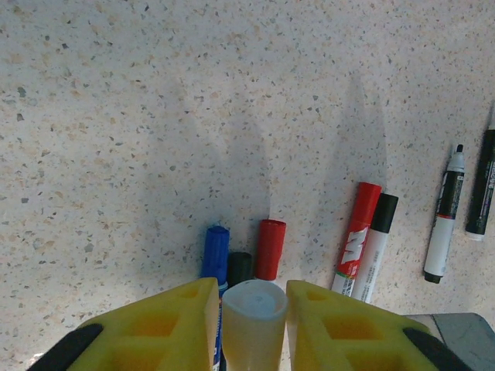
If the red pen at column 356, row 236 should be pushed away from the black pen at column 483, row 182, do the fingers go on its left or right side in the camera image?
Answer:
right
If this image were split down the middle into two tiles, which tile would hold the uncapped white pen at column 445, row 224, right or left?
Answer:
right
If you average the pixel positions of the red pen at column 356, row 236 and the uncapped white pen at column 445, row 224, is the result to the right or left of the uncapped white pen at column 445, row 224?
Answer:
left
